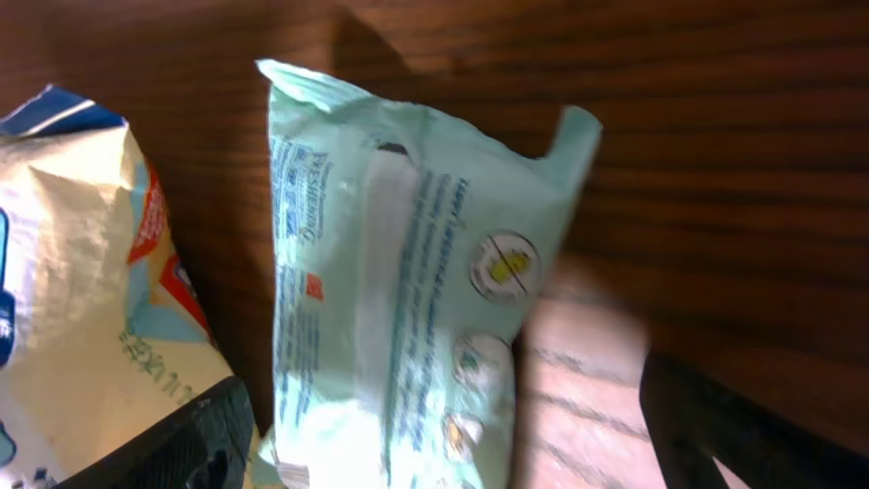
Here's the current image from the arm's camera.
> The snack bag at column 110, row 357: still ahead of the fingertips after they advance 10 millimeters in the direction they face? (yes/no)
Yes
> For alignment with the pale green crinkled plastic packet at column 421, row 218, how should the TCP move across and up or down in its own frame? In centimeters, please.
Left by 0.2 centimeters / up by 4.0 centimeters
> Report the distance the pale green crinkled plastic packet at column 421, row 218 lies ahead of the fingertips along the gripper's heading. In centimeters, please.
0.7 centimeters
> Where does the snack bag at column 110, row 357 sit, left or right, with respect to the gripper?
Left
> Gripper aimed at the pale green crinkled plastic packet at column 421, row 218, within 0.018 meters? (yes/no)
No
